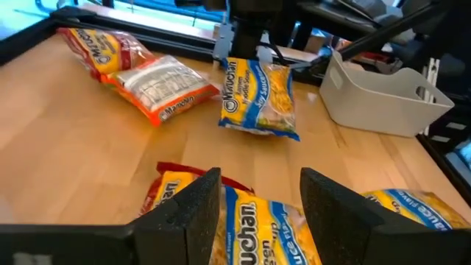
Question: Do you know how wide the blue Maruchan packet at (257, 112) is? I need it in m. Round it. Number only.
Answer: 0.10

Question: What depth does the camera see the blue Maruchan packet at (257, 112) at? I need it in m. Round it. Number only.
Answer: 0.32

